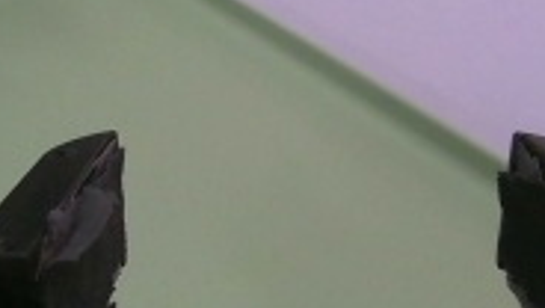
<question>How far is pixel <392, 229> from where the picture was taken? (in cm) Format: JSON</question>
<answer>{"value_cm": 24.7}</answer>
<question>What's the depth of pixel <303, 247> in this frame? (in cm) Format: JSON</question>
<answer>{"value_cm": 24.8}</answer>
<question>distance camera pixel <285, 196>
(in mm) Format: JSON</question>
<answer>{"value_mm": 262}</answer>
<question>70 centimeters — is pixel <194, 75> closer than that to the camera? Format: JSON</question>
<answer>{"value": true}</answer>
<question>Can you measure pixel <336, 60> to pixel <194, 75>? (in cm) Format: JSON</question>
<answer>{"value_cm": 7.0}</answer>
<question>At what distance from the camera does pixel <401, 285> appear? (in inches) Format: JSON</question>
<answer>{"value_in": 9.2}</answer>
